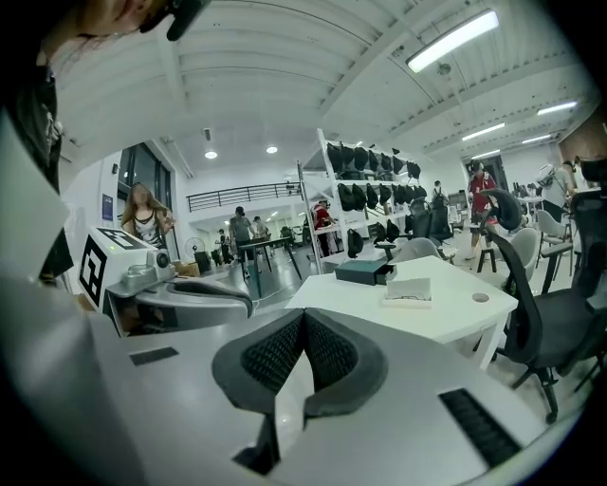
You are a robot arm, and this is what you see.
Between the surface at (277, 165) and the surface at (397, 118), the more distant from the lens is the surface at (277, 165).
As for the surface at (410, 246) and the surface at (264, 180), the farther away is the surface at (264, 180).
Looking at the surface at (254, 298) and the surface at (172, 238), the one further back is the surface at (172, 238).
The vector from the surface at (397, 118) to the surface at (254, 298) has a length of 4.2 metres.
Relative to the camera, the surface at (192, 260) sits at a depth of 5.0 metres.
